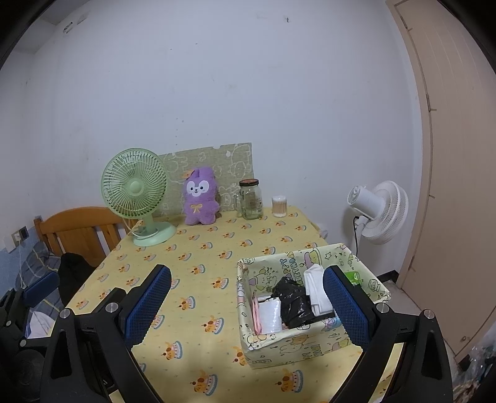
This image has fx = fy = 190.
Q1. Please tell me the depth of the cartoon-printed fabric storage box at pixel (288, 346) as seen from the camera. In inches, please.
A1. Approx. 6.8 inches

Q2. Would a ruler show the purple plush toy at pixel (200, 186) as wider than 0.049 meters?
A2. Yes

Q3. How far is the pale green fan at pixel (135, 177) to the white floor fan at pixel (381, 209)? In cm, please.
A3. Approx. 90.3 centimeters

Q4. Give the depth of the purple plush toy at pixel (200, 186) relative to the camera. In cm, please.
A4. Approx. 69.6 centimeters

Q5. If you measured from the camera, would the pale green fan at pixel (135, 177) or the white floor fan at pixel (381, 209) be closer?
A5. The pale green fan

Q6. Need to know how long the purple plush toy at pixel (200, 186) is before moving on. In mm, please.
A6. Approx. 221 millimeters

